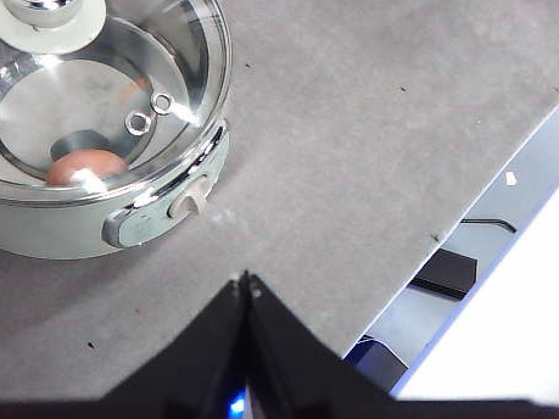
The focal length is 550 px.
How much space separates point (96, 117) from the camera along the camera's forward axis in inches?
17.84

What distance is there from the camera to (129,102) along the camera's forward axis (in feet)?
1.52

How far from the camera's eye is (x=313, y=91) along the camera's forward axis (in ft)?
1.84

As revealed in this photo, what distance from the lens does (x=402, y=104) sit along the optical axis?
0.58 metres

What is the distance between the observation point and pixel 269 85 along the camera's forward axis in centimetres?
55.3

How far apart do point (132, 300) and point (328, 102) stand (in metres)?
0.27

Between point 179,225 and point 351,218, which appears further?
point 351,218

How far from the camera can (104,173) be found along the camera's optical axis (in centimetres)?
35.7

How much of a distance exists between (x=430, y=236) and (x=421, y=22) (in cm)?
25.5

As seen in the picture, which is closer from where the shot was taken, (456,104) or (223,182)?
(223,182)

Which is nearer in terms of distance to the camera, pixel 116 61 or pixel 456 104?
pixel 116 61

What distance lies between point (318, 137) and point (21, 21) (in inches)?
11.75

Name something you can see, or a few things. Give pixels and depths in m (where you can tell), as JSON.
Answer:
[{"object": "pot", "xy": [48, 236], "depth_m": 0.370}, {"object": "lid", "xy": [43, 42], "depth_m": 0.327}, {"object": "reddish-brown egg", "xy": [84, 169]}]

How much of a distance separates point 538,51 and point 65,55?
0.54 meters

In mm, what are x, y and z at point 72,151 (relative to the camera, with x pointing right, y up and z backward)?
(-164, 46, -429)

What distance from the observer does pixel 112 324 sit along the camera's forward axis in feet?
1.45

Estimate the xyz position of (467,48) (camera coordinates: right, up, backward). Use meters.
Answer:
(0.208, 0.180, -0.625)

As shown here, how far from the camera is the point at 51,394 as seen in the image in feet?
1.36
